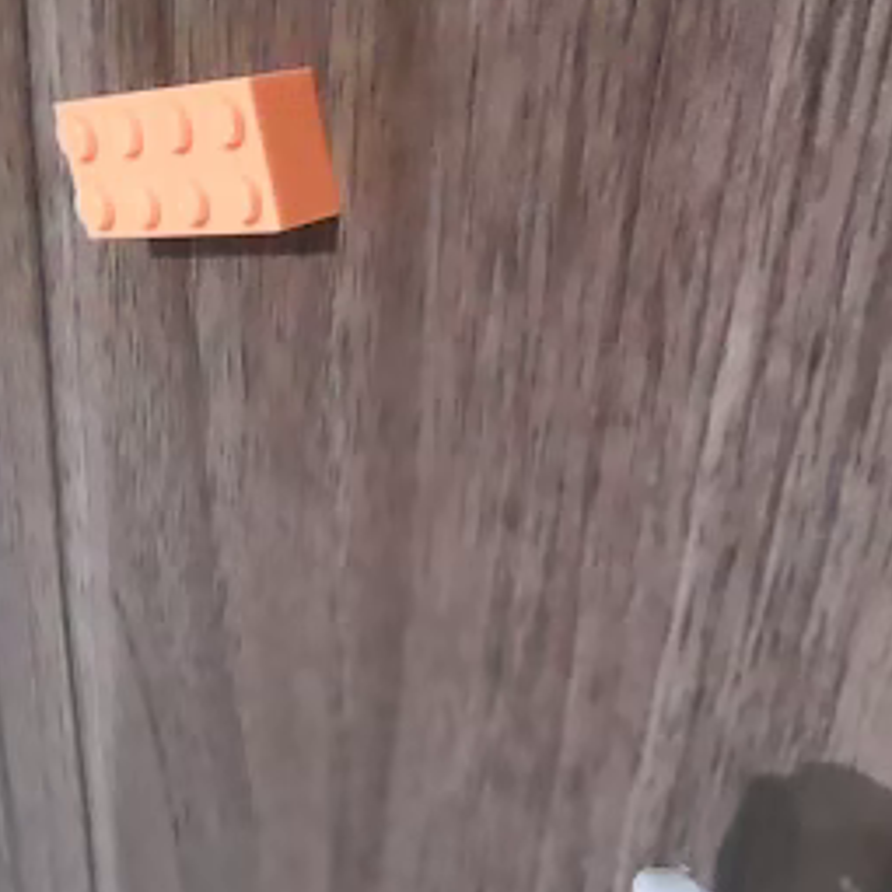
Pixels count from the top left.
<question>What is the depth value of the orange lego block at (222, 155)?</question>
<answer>139mm</answer>
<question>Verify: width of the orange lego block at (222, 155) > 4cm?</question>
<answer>no</answer>
